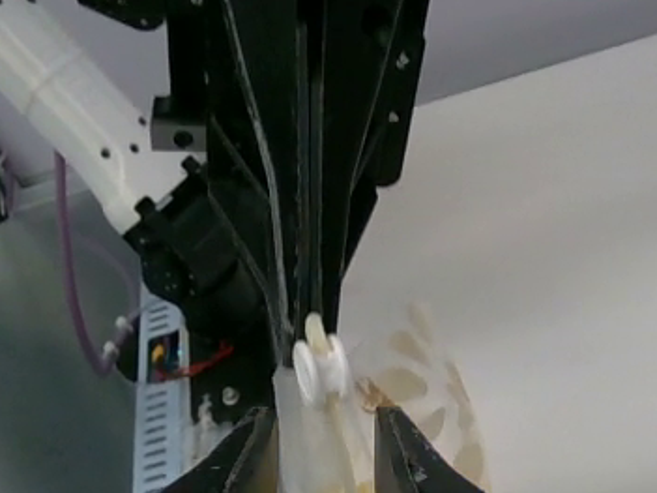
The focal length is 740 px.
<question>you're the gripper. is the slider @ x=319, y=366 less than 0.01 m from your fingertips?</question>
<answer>no</answer>
